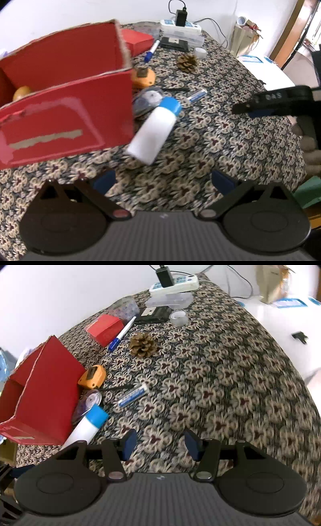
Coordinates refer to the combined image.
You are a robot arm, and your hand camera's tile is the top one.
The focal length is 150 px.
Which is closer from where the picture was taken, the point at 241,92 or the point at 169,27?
the point at 241,92

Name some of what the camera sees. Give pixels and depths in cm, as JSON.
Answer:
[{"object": "blue cap", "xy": [171, 105], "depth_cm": 24.8}, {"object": "open red cardboard box", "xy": [66, 108], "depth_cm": 11.9}]

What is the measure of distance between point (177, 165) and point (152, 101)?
123 millimetres

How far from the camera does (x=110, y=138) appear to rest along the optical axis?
19.8 centimetres

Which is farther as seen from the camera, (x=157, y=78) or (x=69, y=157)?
(x=157, y=78)

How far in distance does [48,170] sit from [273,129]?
0.467 meters

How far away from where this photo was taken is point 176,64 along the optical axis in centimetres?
36.1

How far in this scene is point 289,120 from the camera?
331 millimetres

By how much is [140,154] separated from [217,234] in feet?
0.538

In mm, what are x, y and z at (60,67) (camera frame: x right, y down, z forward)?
(-217, -135, 227)

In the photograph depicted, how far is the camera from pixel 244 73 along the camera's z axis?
406 mm

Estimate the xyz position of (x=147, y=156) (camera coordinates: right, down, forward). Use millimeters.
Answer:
(-25, 31, 202)

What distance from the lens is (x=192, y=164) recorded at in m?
0.222

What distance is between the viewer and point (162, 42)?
15.68 inches

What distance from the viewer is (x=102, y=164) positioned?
0.199m

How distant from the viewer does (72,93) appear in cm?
11.1

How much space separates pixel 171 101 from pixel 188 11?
0.630 m

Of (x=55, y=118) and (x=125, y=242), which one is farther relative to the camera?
(x=55, y=118)
